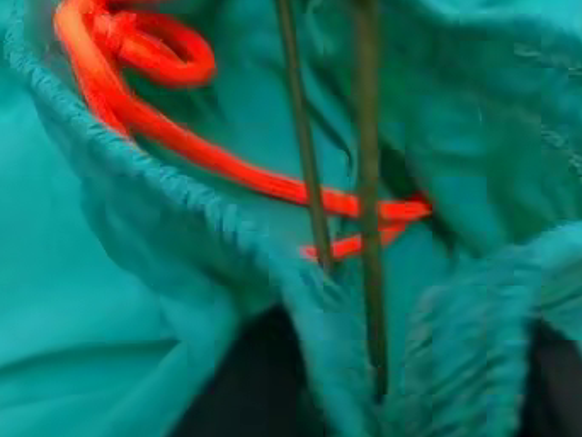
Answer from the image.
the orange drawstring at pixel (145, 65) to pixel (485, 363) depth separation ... 6.5 cm
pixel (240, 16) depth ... 15.5 cm
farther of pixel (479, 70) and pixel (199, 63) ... Pixel (199, 63)
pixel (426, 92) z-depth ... 13.0 cm
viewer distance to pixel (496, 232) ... 12.6 cm
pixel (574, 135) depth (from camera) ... 10.6 cm
